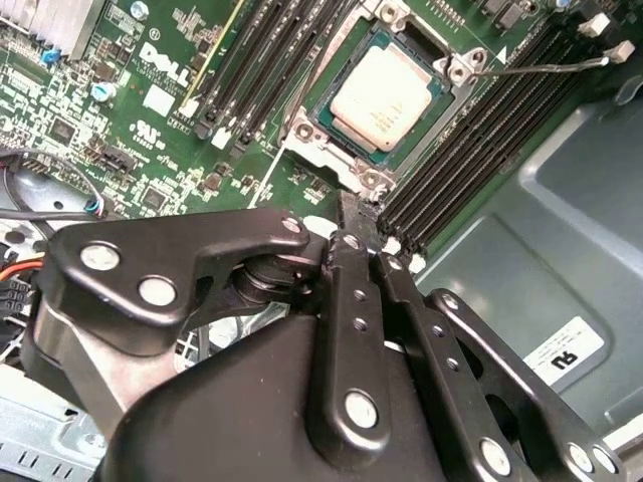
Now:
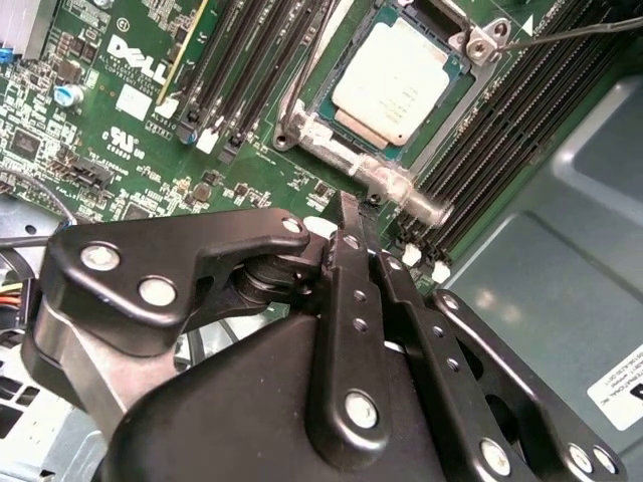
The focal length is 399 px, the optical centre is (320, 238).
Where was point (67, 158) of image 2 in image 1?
[98, 145]
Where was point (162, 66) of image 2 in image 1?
[185, 71]
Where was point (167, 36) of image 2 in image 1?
[191, 46]
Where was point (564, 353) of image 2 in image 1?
[508, 333]
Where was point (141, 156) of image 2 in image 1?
[162, 147]
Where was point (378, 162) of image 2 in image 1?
[367, 164]
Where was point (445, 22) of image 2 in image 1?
[431, 48]
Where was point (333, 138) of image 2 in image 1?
[329, 141]
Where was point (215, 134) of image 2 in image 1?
[228, 132]
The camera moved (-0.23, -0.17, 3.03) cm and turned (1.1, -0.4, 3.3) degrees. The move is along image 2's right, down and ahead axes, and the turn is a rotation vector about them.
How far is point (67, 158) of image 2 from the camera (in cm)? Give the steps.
Same point in image 1: (98, 145)
Lens distortion: small
Corrected for the turn = (98, 145) rotated by (-1.1, 0.4, -3.3) degrees = (98, 166)
Disparity in x = 98 − 67 = 31 px
Pixels from centre = 98 − 320 = -222 px
Depth = (focal length × move right − pixels from centre × move ahead) / disparity = (399 × (-0.23) − (-222) × 3.03) / 31 = (-91.77 − (-672.66)) / 31 = 580.89 / 31 = 18.7 cm
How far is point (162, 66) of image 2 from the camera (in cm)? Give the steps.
Same point in image 1: (185, 71)
Lens distortion: small
Corrected for the turn = (185, 71) rotated by (-1.1, 0.4, -3.3) degrees = (180, 88)
Disparity in y = 88 − 66 = 22 px
Pixels from centre = 88 − 238 = -150 px
Depth = (focal length × move down − pixels from centre × move ahead) / disparity = (399 × (-0.17) − (-150) × 3.03) / 22 = (-67.83 − (-454.5)) / 22 = 386.67 / 22 = 17.6 cm
